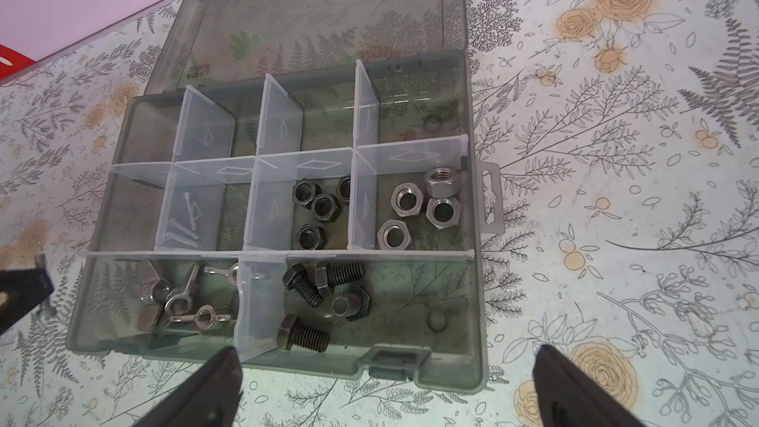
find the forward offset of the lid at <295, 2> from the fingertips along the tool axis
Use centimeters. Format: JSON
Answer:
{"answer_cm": 31.4}
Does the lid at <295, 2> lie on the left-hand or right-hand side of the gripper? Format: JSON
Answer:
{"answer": "left"}
